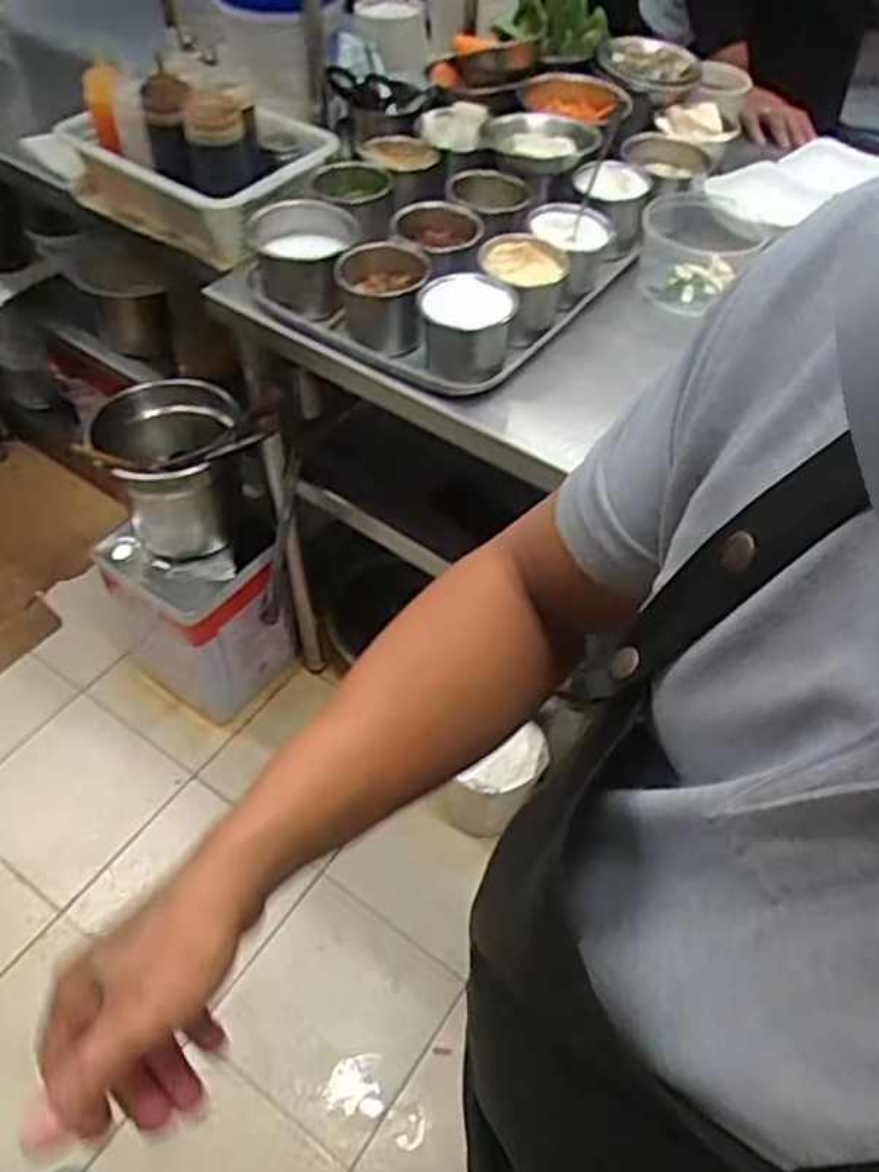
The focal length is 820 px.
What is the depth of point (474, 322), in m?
0.865
